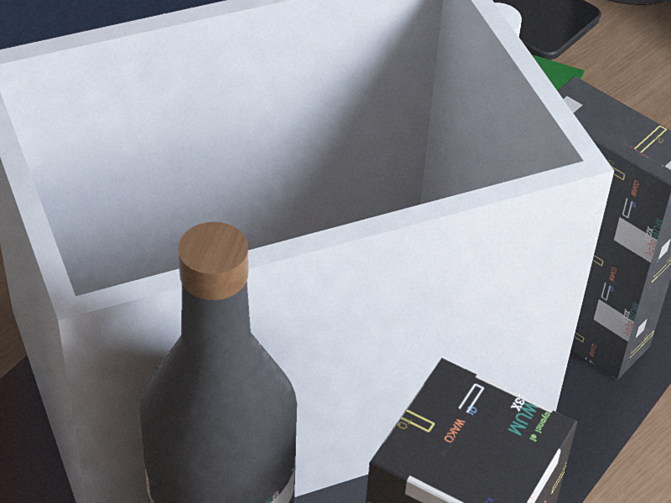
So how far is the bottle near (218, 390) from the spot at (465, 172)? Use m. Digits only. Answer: 0.334
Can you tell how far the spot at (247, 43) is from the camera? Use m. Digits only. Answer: 0.909
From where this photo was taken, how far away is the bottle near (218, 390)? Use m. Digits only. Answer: 0.699
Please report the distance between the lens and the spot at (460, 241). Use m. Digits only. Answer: 0.807
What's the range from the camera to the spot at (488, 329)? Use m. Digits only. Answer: 0.877
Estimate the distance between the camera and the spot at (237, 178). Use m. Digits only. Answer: 0.990
